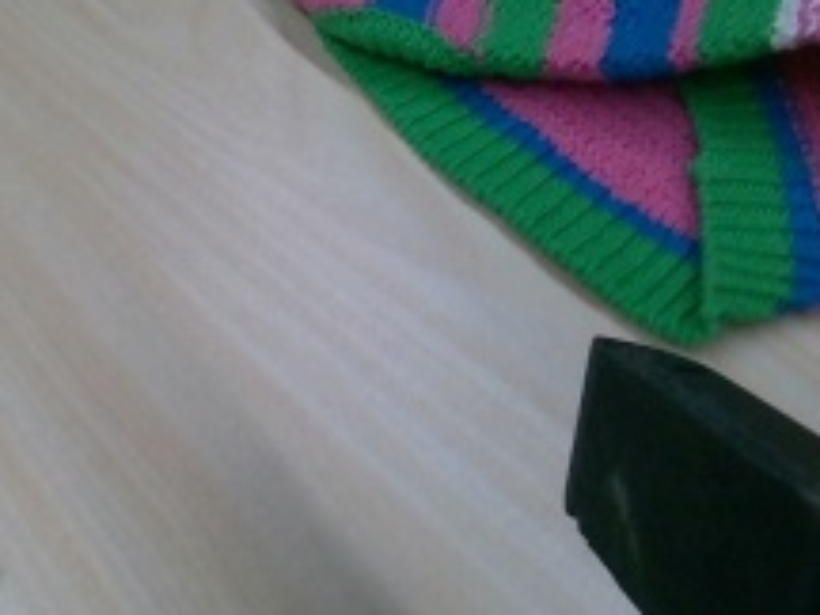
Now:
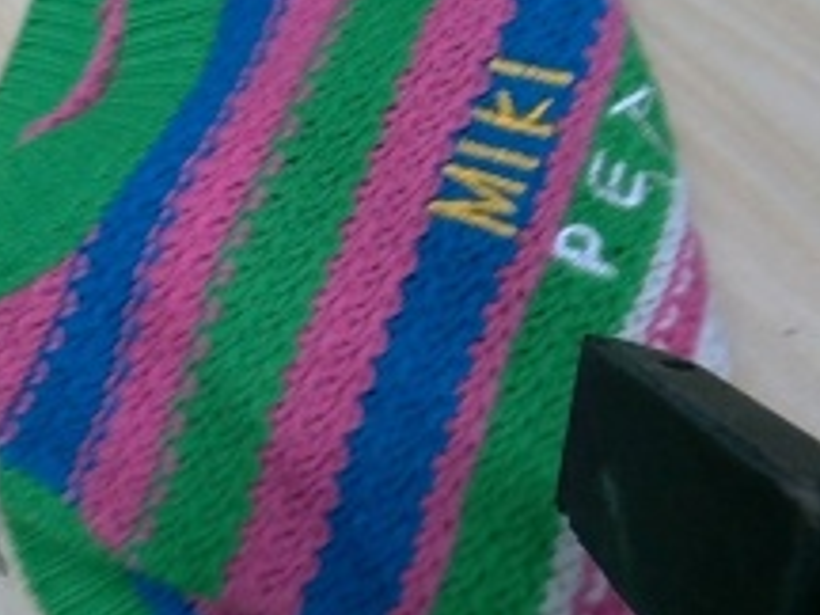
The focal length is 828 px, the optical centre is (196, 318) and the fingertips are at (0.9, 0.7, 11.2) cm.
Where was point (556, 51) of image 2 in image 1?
out of view
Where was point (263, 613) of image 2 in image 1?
[576, 57]
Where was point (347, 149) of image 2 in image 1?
out of view
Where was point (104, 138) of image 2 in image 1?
out of view
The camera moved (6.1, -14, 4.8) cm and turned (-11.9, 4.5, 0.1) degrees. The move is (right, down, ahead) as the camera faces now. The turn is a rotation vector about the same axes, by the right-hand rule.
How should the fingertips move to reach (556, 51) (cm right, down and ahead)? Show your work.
In image 1: out of view, so can't triangulate
Depth by eye ≈ 13.9 cm
Right of the camera = (x - centre x) × depth / focal length = (556 - 196) × 13.9 / 828 = 6.0 cm
Down from the camera = (y - centre y) × depth / focal length = (51 - 318) × 13.9 / 828 = -4.5 cm
From the fingertips = (right, down, depth) - fingertips = (6.0, -4.5, 13.9) - (0.9, 0.7, 11.2) = (5.1, -5.2, 2.7) cm
Is that point where the fingertips would close? no
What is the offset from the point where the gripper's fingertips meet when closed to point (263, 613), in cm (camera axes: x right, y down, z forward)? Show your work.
In image 1: (576, 57)
Lens distortion: small
With the camera's turn undone = (576, 57) rotated by (11.9, -4.5, -0.1) degrees = (530, -136)
Disparity in y = -136 - 613 = -749 px
Pixels from centre = -136 - 318 = -454 px
Depth = (focal length × move down - pixels from centre × move ahead) / disparity = (828 × (-14) - (-454) × 4.8) / (-749) = (-11592 - (-2179.2)) / (-749) = -9412.8 / (-749) = 12.6 cm
Right of the camera = (x - centre x) × depth / focal length = (263 - 196) × 12.6 / 828 = 1.0 cm
Down from the camera = (y - centre y) × depth / focal length = (613 - 318) × 12.6 / 828 = 4.5 cm
From the fingertips = (right, down, depth) - fingertips = (1.0, 4.5, 12.6) - (0.9, 0.7, 11.2) = (0.1, 3.8, 1.4) cm
Is that point where the fingertips would close? no
